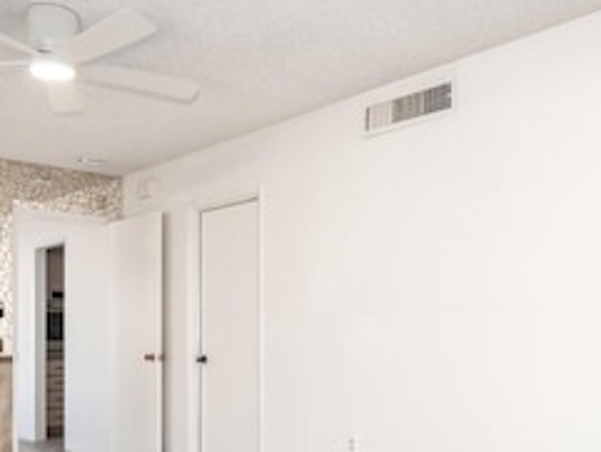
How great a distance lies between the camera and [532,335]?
137 inches

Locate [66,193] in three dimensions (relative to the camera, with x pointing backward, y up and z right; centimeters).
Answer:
(-639, 25, -198)

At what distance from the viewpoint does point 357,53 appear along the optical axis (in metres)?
3.94

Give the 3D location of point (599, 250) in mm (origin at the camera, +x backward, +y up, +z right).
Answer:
(-3301, -122, 1338)

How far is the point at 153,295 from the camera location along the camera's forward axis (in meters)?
5.89

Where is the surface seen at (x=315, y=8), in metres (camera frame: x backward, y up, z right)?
(-3.44, 0.94, 0.07)

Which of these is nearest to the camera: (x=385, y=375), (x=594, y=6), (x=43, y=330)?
(x=594, y=6)

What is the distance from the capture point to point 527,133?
3657 millimetres

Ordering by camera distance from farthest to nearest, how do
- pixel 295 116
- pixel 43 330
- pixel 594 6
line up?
pixel 43 330 > pixel 295 116 > pixel 594 6

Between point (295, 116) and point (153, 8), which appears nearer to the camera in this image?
point (153, 8)

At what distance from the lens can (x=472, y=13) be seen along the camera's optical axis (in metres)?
3.48

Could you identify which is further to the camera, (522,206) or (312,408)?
(312,408)

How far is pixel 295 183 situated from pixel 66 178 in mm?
2456

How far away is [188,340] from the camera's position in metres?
5.65

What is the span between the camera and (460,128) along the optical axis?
13.0ft

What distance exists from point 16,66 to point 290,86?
1607 millimetres

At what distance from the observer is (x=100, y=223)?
6.62 m

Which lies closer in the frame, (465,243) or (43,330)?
(465,243)

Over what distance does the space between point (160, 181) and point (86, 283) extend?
1438 mm

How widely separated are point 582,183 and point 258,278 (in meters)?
2.44

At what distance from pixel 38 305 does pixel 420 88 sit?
5538 millimetres

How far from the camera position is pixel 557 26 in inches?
142

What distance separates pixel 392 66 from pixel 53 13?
1.75 m
